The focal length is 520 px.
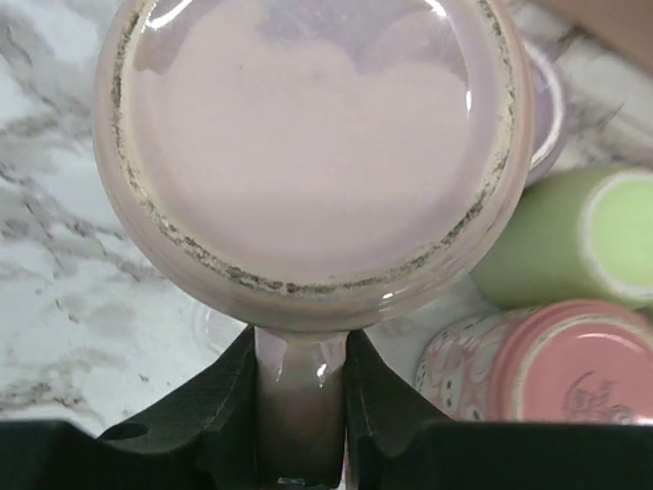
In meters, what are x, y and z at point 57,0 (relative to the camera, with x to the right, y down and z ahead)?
(-0.163, -0.148, 0.320)

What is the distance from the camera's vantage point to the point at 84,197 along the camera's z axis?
0.311 metres

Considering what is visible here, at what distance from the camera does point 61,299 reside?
306 millimetres

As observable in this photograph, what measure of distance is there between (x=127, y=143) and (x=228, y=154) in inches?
0.68

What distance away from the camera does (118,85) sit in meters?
0.090

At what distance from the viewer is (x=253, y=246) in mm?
87

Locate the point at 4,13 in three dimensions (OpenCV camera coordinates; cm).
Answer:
(-19.4, -13.9, 31.7)

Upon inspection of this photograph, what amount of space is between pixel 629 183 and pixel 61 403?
0.321 meters

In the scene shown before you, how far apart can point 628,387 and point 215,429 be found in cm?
18.9

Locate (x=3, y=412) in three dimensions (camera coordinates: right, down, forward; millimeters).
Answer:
(-190, 98, 299)

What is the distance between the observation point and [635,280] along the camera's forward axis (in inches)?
8.67

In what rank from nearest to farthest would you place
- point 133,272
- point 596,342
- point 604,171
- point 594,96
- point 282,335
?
point 282,335, point 596,342, point 604,171, point 133,272, point 594,96

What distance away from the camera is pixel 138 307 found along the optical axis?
1.011 feet

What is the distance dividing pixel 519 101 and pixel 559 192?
16.3 cm

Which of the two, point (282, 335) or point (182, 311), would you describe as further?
point (182, 311)

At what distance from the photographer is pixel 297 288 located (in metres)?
0.087

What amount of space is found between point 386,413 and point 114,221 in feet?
0.886

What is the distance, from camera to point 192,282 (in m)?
0.090

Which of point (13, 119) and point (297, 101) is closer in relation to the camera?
point (297, 101)

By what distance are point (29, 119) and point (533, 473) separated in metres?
0.351

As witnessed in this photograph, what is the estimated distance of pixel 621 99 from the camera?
0.337 metres

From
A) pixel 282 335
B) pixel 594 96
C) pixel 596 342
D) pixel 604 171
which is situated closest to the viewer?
pixel 282 335

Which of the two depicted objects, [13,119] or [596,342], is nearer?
[596,342]
